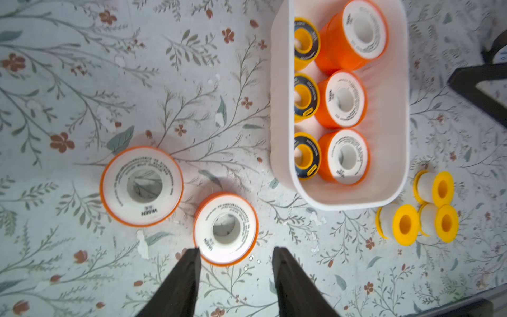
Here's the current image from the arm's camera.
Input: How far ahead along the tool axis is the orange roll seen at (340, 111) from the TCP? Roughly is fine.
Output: 17 cm along the approach axis.
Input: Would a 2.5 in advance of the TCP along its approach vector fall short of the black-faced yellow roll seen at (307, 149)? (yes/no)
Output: Yes
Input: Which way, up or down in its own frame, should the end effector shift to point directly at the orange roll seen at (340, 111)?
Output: In the tool frame, pointing straight at the orange roll seen at (340, 111) requires the gripper to move up.
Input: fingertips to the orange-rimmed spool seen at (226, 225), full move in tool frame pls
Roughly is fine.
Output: The gripper should go 2 cm to the left, 7 cm down and 9 cm forward.
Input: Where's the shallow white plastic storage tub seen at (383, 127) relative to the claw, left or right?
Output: Right, no doubt.
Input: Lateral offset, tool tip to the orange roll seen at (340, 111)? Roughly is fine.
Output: Approximately 13 cm to the right.
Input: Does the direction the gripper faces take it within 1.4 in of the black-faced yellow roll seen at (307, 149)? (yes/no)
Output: No
